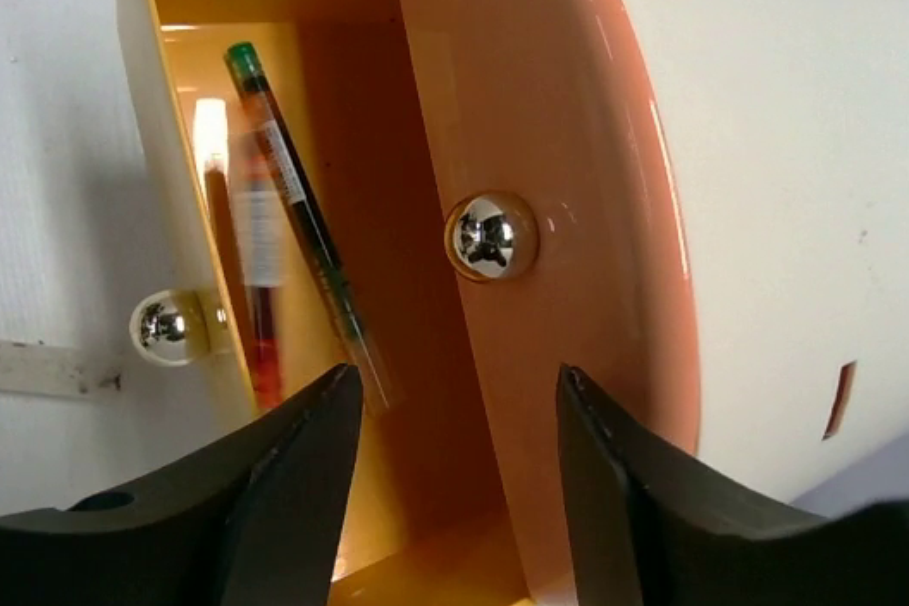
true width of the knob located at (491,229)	0.022 m
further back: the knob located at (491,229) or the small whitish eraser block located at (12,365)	the small whitish eraser block
